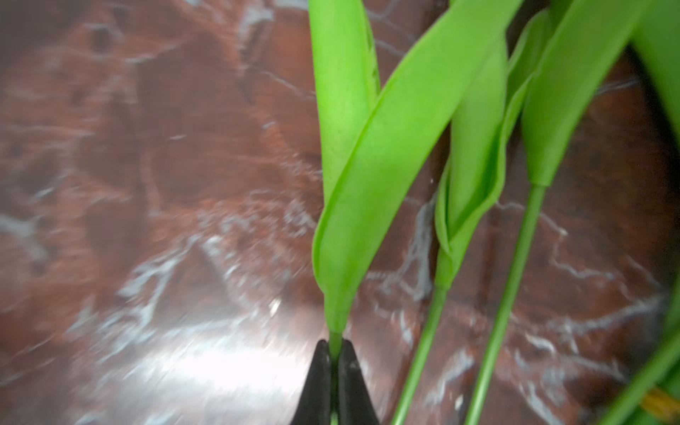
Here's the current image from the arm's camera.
From where this photo was taken, how far away is the point at (x=84, y=368) (inches)?

4.7 inches.

For this image, is the point at (x=503, y=216) less than 9 inches away from the camera? Yes or no?

Yes.

Of the two, the point at (x=459, y=185) and the point at (x=534, y=397), which one is farther back?

The point at (x=534, y=397).

In this picture, how far from the camera is the point at (x=426, y=318) (inches)?

4.5 inches.

Is the point at (x=51, y=261) at less than 9 inches from the camera? Yes or no?

Yes.

